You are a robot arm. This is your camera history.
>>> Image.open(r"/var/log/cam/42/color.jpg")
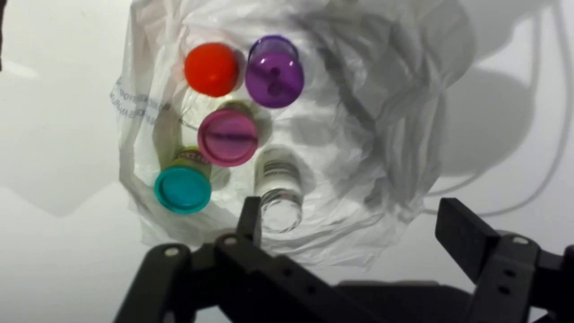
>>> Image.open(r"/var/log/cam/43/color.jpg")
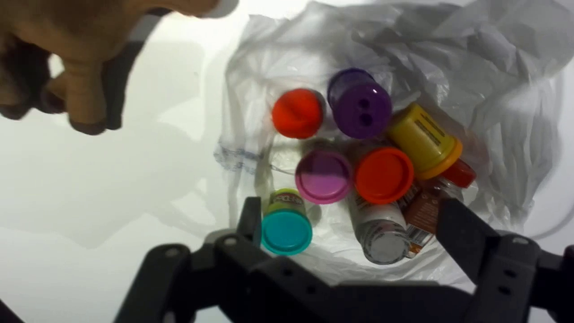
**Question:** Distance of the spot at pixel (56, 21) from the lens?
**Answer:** 23.3 cm

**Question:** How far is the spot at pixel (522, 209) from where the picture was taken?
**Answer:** 31.2 cm

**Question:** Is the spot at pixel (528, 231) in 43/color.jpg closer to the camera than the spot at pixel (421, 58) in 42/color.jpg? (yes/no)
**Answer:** No

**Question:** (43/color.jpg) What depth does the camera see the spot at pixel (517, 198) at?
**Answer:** 30.9 cm

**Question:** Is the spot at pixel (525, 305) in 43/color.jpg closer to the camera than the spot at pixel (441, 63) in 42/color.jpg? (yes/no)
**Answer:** Yes

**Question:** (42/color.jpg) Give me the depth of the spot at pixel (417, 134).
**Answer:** 29.8 cm

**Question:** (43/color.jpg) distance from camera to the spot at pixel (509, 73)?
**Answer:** 27.2 cm

